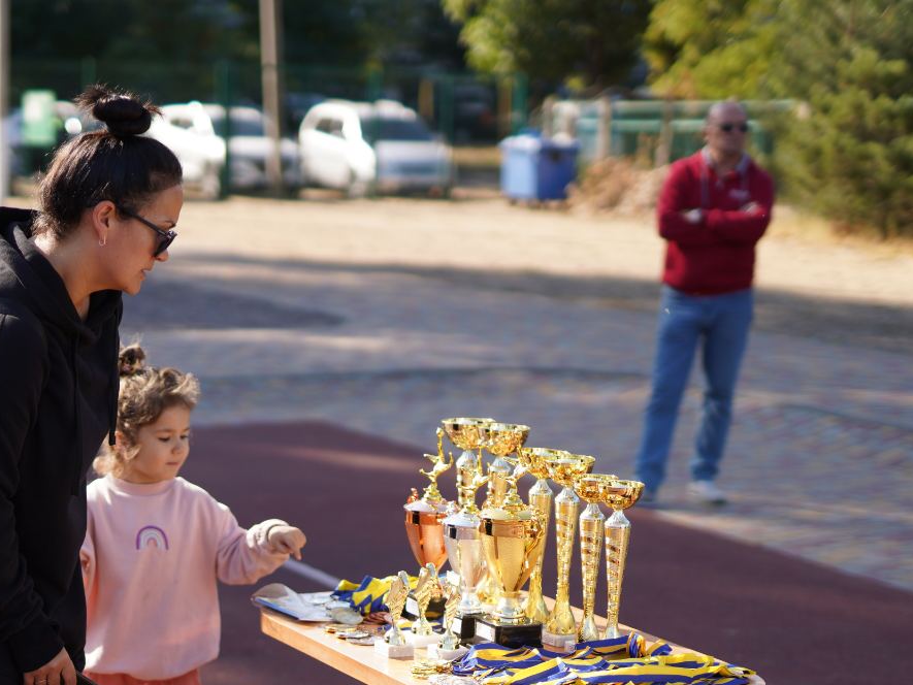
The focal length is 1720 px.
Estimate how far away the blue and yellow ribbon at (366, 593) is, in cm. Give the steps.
Edge pixels: (333, 591), (389, 591)
Real size ≈ 14.1 cm
Size in pixels = 389 − 333 = 56 px
Distance = focal length × real size ÷ size in pixels = 1720 × 14.1 ÷ 56 = 433.1 cm
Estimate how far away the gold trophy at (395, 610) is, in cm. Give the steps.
Edge pixels: (397, 573), (402, 659)
Real size ≈ 20.5 cm
Size in pixels = √((402 − 397)² + (659 − 573)²) = 86 px
Distance = focal length × real size ÷ size in pixels = 1720 × 20.5 ÷ 86 = 410.0 cm
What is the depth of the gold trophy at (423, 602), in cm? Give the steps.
Edge pixels: (427, 564), (430, 645)
Real size ≈ 19.7 cm
Size in pixels = √((430 − 427)² + (645 − 564)²) = 81 px
Distance = focal length × real size ÷ size in pixels = 1720 × 19.7 ÷ 81 = 418.3 cm
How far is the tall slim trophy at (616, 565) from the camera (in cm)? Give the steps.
Edge pixels: (624, 479), (618, 634)
Real size ≈ 36.1 cm
Size in pixels = √((624 − 618)² + (634 − 479)²) = 155 px
Distance = focal length × real size ÷ size in pixels = 1720 × 36.1 ÷ 155 = 400.6 cm
